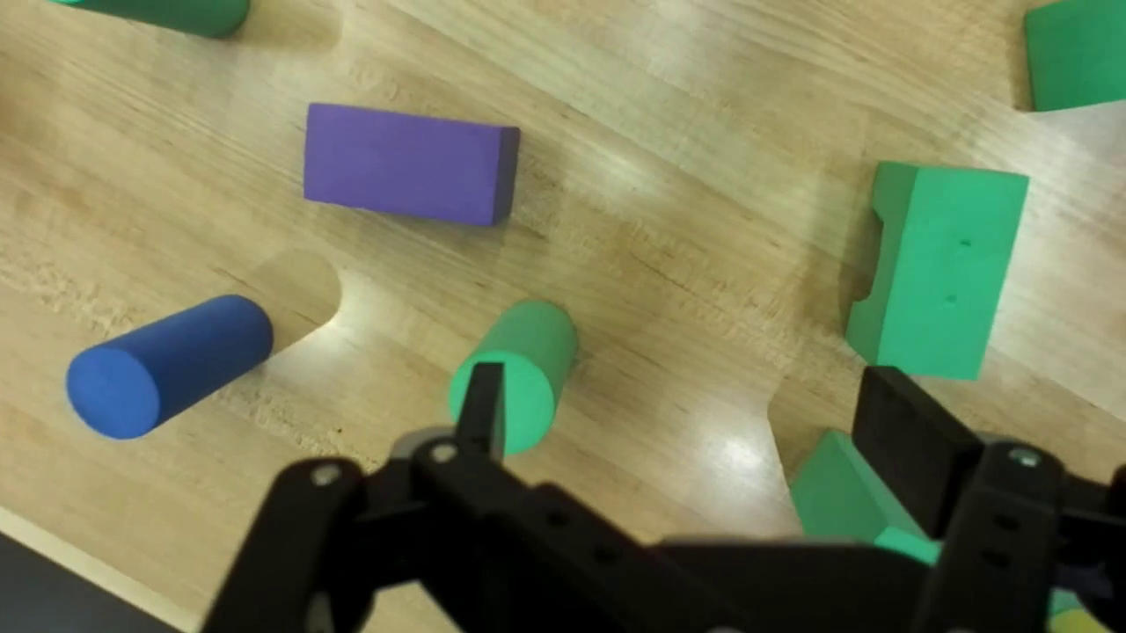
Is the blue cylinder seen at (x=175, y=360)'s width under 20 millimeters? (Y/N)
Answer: N.
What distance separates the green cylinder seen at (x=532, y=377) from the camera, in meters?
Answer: 0.220 meters.
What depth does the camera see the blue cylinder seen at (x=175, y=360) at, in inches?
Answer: 9.9 inches.
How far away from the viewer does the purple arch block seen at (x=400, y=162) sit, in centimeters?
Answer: 24.1 centimeters.
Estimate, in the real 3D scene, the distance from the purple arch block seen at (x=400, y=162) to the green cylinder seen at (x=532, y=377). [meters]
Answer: 0.096 meters.
